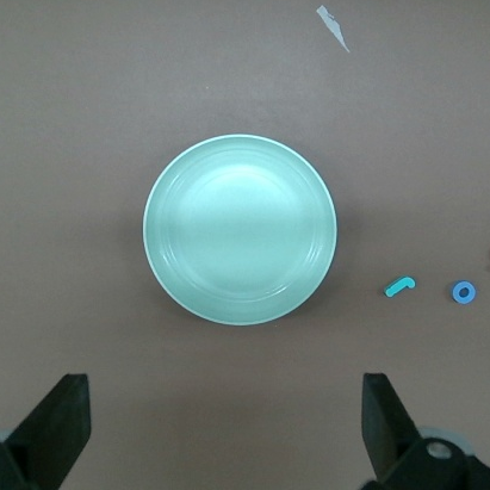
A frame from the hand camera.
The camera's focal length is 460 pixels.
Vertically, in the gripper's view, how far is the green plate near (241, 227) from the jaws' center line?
Up by 1.4 centimeters
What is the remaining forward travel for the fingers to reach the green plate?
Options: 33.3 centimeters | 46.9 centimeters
33.3 centimeters
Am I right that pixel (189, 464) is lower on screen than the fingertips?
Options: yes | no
yes
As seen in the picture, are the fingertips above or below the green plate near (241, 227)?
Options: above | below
below
